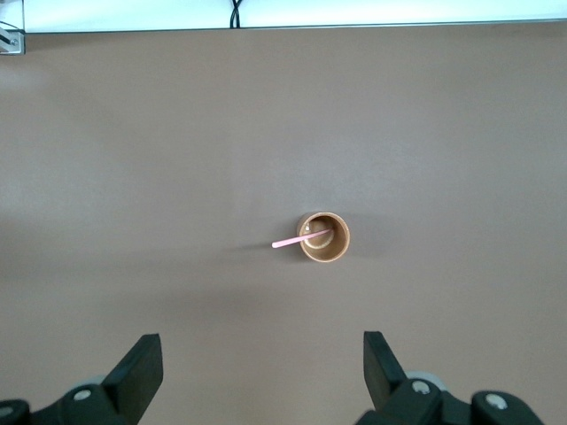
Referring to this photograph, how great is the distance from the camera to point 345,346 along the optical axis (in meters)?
0.68

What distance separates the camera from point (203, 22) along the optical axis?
2.165 ft

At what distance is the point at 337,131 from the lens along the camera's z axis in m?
0.66

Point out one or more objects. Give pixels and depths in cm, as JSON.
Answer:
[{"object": "brown cup", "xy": [324, 236], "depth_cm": 66.2}, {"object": "pale-pink chopstick", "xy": [297, 240], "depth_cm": 63.1}]

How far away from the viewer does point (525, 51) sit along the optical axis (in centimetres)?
65.2

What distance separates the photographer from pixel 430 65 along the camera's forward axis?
0.66m

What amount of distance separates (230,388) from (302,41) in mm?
700

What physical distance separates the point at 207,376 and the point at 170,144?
1.538 ft

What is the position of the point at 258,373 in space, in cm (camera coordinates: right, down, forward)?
(-5.5, 31.9, 68.3)

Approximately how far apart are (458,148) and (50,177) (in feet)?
2.65

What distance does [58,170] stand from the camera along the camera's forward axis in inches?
26.62

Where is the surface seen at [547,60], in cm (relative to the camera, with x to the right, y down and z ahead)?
(50.1, -29.4, 65.2)

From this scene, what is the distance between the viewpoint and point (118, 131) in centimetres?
67.2

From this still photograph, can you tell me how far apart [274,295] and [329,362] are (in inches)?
6.85

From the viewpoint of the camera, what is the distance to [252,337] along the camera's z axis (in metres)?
0.68
